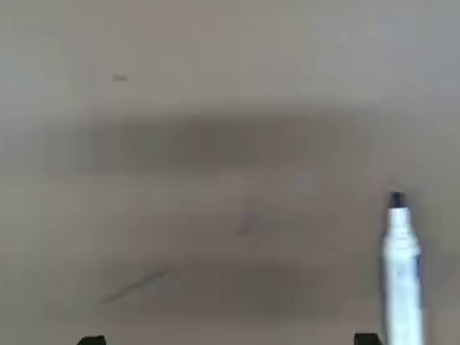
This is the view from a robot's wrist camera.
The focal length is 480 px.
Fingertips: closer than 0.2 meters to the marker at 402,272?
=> yes
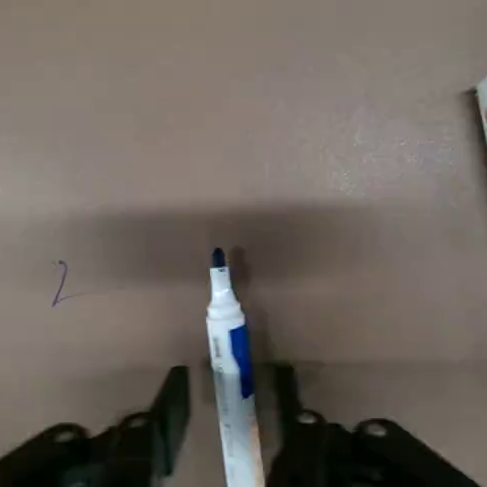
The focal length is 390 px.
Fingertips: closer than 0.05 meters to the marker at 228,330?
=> yes
